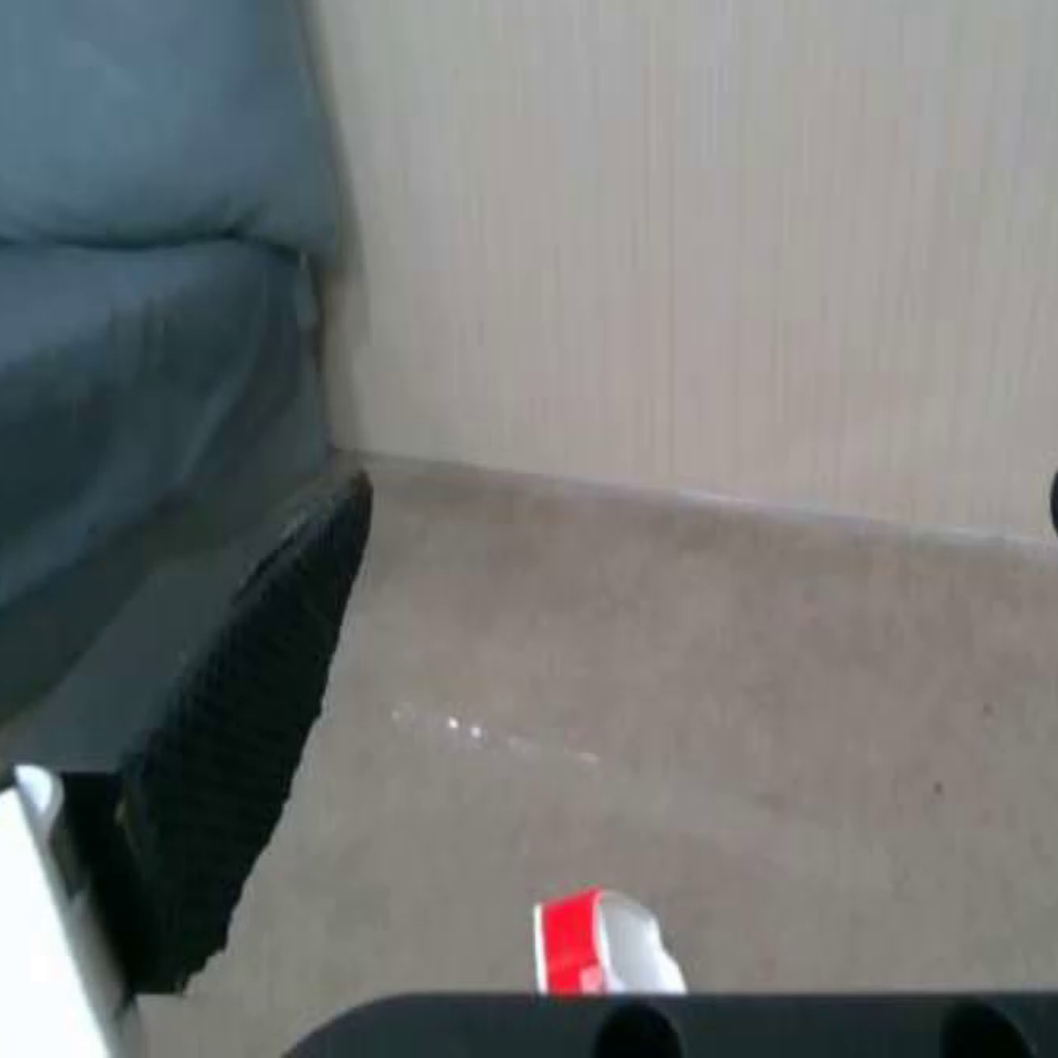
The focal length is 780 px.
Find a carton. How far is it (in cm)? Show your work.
Pixel: (601, 942)
Endpoints: (534, 943), (663, 940)
Span in pixels = sqrt((663 - 534)^2 + (943 - 940)^2) = 129 px
Real span: about 10.1 cm
Depth = focal length * real span / span in pixels = 780 * 10.1 / 129 = 61.1 cm
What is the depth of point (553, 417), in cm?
117.9
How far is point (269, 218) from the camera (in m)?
1.078
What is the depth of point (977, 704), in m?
0.815
